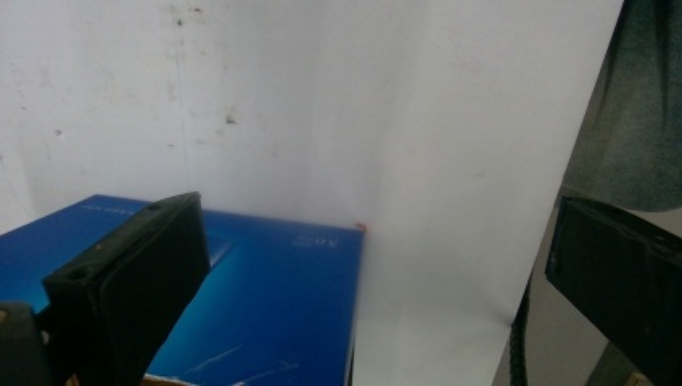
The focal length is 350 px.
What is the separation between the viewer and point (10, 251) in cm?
22.3

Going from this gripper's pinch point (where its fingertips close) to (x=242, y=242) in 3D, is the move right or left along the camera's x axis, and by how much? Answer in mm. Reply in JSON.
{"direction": "left", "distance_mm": 84}

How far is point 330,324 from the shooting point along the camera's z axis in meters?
0.191

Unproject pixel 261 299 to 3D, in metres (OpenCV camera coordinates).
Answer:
(-0.047, 0.062, 0.203)

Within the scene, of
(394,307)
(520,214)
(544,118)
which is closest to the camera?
(544,118)

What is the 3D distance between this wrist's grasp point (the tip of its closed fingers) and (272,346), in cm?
10.1

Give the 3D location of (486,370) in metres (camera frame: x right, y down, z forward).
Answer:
(0.143, 0.175, 0.341)

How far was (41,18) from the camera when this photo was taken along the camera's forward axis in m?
0.261

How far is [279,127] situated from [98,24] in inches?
6.02

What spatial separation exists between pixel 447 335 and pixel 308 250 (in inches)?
6.76

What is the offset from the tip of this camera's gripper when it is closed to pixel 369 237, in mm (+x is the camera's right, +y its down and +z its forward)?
(14, 30, 186)

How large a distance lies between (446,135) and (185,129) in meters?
0.206

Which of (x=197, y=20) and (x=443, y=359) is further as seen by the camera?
(x=443, y=359)

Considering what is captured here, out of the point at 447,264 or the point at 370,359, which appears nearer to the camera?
the point at 447,264

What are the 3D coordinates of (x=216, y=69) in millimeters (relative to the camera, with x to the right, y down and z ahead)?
(-94, -93, 261)

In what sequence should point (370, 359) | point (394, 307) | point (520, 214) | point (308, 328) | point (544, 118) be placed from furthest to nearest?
point (370, 359), point (394, 307), point (520, 214), point (544, 118), point (308, 328)

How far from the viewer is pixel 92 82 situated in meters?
0.275

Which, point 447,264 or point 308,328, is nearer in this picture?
point 308,328

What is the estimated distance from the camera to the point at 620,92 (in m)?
0.331

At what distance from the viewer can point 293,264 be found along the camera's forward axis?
23.9cm

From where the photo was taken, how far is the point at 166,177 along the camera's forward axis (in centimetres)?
30.0

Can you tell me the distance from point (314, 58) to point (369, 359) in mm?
286

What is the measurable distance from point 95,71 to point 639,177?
1.629 feet

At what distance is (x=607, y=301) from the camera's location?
3.01 inches

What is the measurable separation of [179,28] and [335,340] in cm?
23.9

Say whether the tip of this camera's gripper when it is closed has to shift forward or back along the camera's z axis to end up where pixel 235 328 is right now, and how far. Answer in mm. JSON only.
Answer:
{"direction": "forward", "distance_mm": 67}

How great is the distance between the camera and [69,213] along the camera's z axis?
0.278 m
